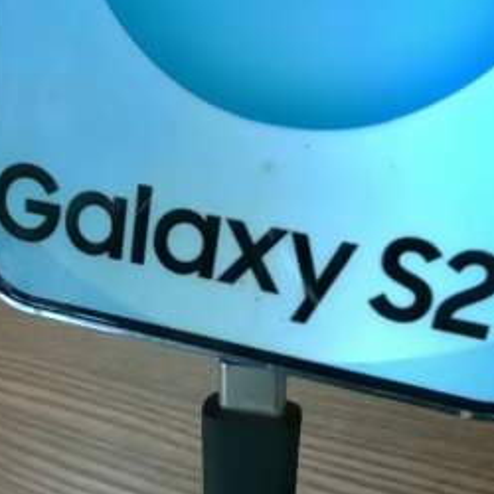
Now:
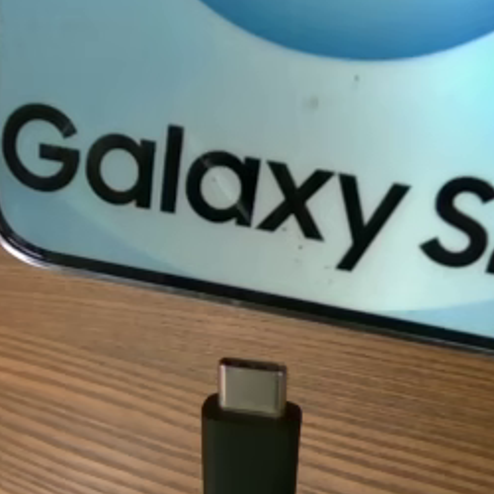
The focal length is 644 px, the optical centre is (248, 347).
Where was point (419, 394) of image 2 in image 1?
[411, 416]
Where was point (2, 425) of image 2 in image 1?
[12, 448]
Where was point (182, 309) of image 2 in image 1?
hidden
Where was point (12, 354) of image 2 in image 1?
[24, 379]
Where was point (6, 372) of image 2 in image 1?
[17, 396]
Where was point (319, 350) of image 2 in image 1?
hidden
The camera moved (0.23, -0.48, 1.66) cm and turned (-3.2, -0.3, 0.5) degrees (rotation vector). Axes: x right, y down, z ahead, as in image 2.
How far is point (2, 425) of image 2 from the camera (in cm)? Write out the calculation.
Same point in image 1: (12, 448)
Lens distortion: small
With the camera's turn undone = (12, 448) rotated by (3.2, 0.3, -0.5) degrees = (18, 413)
Parallax in x = 18 - 2 = 16 px
Pixels from centre = 18 - 248 = -230 px
Depth = (focal length * move right - pixels from centre * move ahead) / parallax = (644 * 0.23 - (-230) * 1.66) / 16 = (148.12 - (-381.8)) / 16 = 529.92 / 16 = 33.1 cm
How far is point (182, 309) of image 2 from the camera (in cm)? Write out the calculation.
Same point in image 1: hidden, so can't triangulate
Depth ~ 28.0 cm
